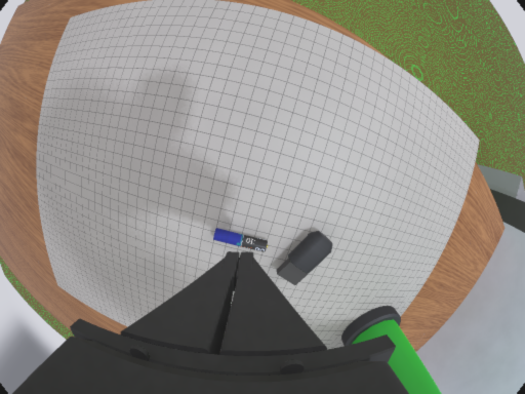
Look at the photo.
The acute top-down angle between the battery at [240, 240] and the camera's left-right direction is 16°.
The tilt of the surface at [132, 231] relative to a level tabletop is 0°.
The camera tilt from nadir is 16°.
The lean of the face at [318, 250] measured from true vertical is 89°.
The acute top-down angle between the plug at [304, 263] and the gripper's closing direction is 50°.
